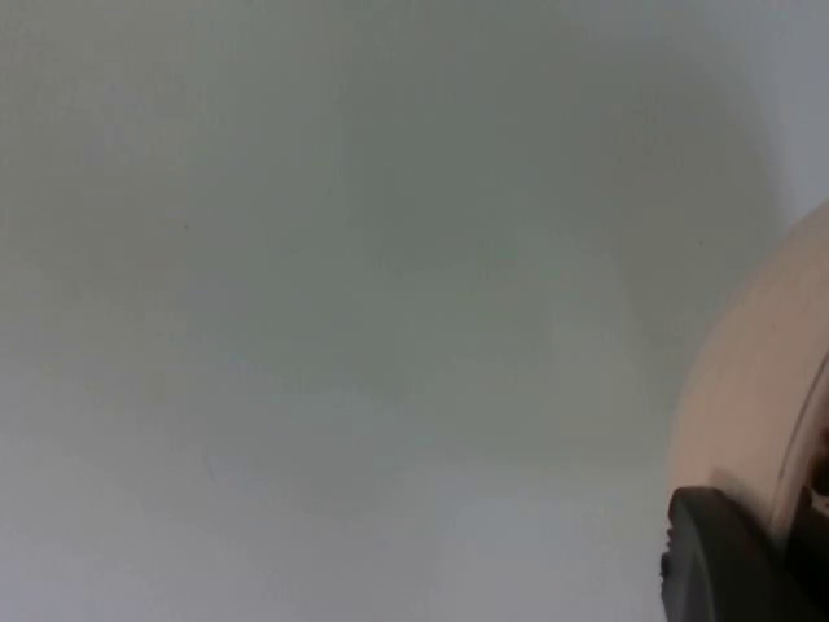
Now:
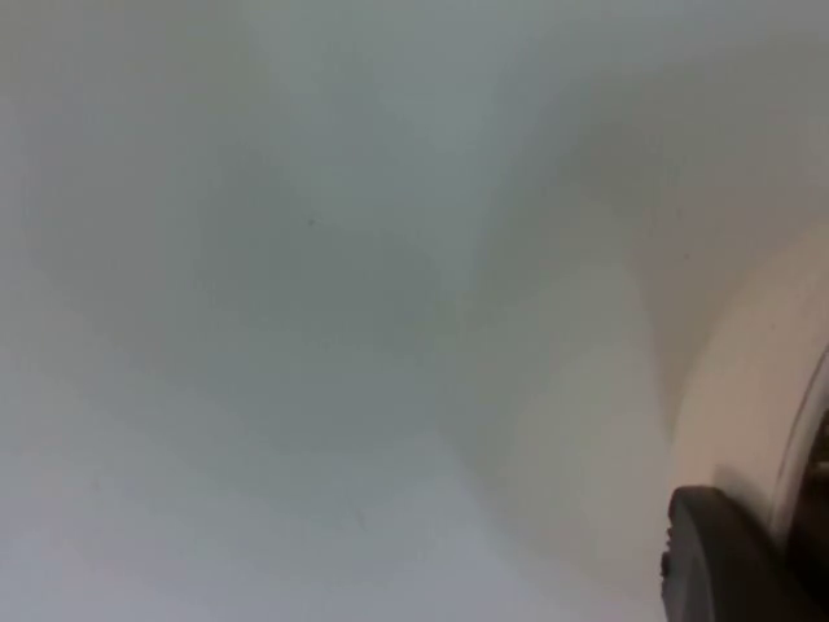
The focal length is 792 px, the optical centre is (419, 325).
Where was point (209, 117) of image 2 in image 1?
[106, 137]
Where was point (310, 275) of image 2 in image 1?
[183, 271]
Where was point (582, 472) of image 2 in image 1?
[400, 445]
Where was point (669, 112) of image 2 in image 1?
[475, 166]
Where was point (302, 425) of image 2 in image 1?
[168, 396]
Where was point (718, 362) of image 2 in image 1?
[508, 361]
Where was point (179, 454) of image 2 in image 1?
[59, 414]
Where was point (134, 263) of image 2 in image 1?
[32, 251]
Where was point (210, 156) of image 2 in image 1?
[105, 168]
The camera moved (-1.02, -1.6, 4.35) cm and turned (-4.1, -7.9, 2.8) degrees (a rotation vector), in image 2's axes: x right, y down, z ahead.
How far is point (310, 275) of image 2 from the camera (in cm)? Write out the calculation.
In image 1: (183, 271)
Lens distortion: small
Without the rotation = (183, 271) rotated by (4.1, 7.9, -2.8) degrees = (293, 225)
Disparity in y = 225 − 275 = -50 px
Pixels from centre = 225 − 325 = -100 px
Depth = (focal length × move down − pixels from centre × move ahead) / disparity = (792 × (-1.6) − (-100) × 4.35) / (-50) = (-1267.2 − (-435)) / (-50) = -832.2 / (-50) = 16.6 cm
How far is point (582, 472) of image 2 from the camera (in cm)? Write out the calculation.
In image 1: (400, 445)
Lens distortion: small
Without the rotation = (400, 445) rotated by (4.1, 7.9, -2.8) degrees = (514, 386)
Disparity in y = 386 − 472 = -86 px
Pixels from centre = 386 − 325 = 61 px
Depth = (focal length × move down − pixels from centre × move ahead) / disparity = (792 × (-1.6) − 61 × 4.35) / (-86) = (-1267.2 − 265.35) / (-86) = -1532.55 / (-86) = 17.8 cm
